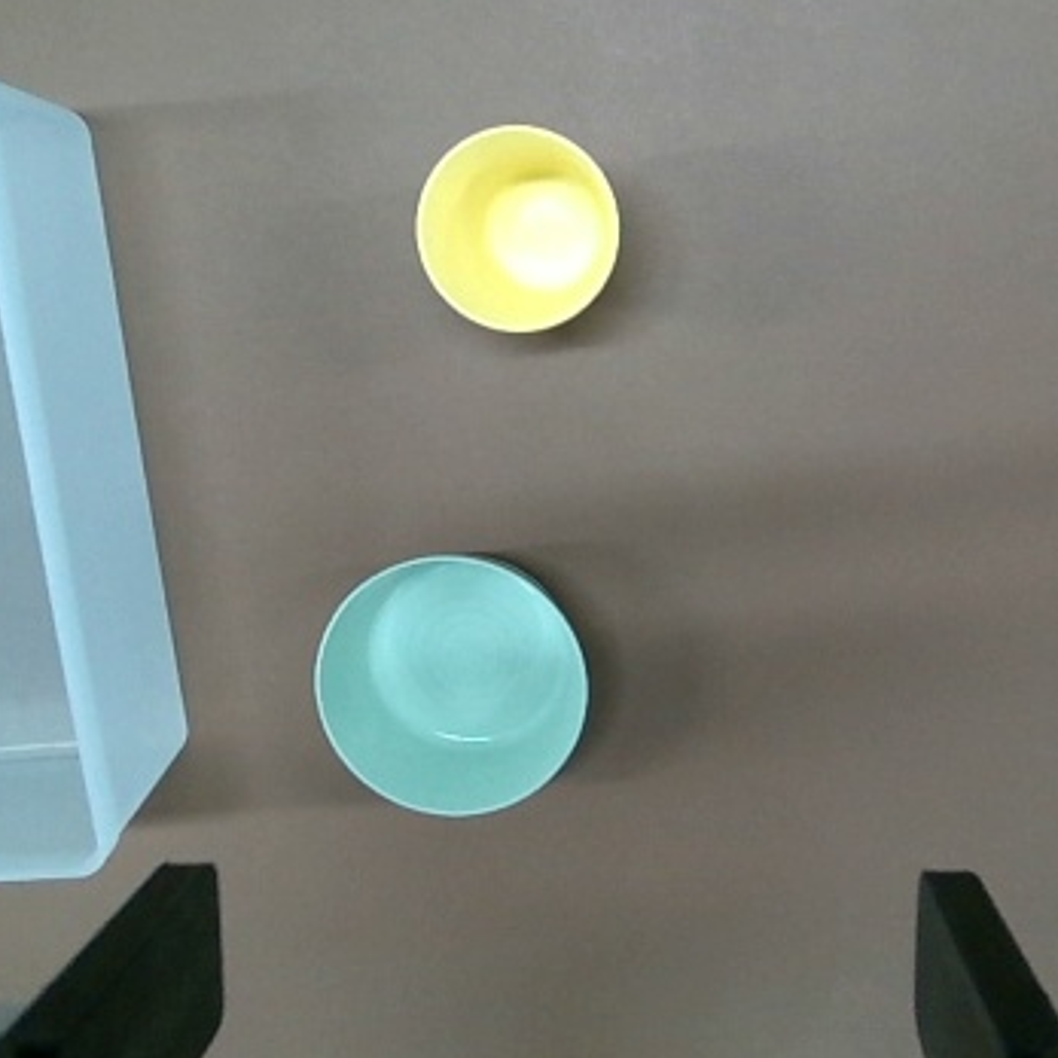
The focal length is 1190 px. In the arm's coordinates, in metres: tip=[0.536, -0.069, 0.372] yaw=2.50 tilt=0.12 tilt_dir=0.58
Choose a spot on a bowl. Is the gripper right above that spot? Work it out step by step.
Bowl: pixel (446, 666)
Going straight down, the gripper lands at: (659, 415)
Gap right in the picture ≈ -0.103 m
Gap up in the picture ≈ -0.119 m
Picture right, in the arm's axes = (cos(yaw), sin(yaw)) = (cos(2.50), sin(2.50)) = (-0.801, 0.598)
Picture up, in the arm's axes = (-sin(yaw), cos(yaw)) = (-0.598, -0.801)
Move = gap right × picture right + gap up × picture up = -0.103 × (-0.801, 0.598) + (-0.119) × (-0.598, -0.801) = (0.154, 0.034) m
Goal = tip + move = (0.536, -0.069) + (0.154, 0.034) = (0.690, -0.035) m
Length of the move = √(0.154² + 0.034²) = 0.158 m
Lined up (within 0.02 m)? 0.158 ≥ 0.02, so no
